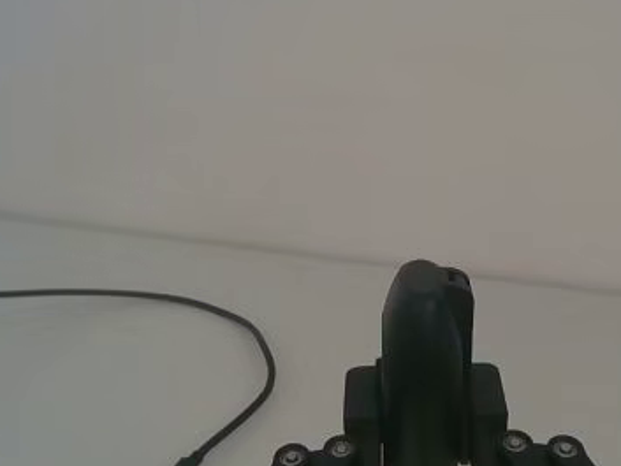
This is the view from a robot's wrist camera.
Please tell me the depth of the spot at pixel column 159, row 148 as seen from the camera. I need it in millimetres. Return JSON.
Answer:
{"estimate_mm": 606}
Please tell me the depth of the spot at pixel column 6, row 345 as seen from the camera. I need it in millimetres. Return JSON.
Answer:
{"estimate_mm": 469}
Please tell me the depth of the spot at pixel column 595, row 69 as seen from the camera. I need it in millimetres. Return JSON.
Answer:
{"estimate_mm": 465}
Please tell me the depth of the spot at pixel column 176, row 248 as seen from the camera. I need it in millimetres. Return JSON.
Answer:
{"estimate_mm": 594}
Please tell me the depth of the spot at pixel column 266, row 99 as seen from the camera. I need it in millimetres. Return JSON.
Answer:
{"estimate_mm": 554}
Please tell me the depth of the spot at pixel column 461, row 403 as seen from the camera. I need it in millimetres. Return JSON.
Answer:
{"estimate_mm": 156}
